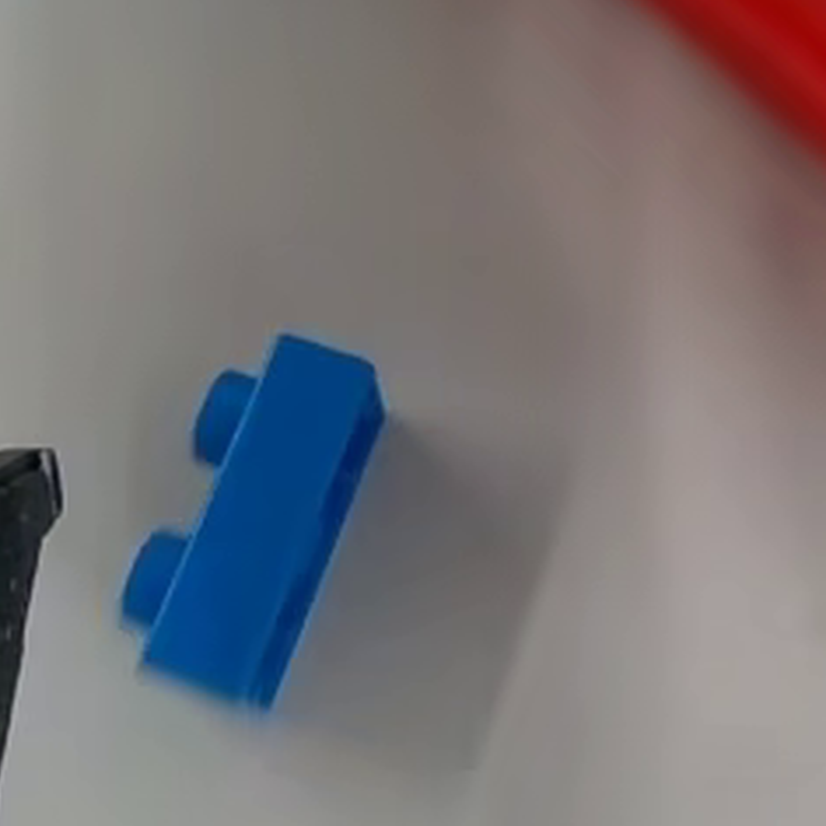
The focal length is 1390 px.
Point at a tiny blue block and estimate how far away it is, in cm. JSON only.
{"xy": [260, 516], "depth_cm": 12.5}
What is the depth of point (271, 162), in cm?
14.7
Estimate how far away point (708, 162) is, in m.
0.148
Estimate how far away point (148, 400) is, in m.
0.139
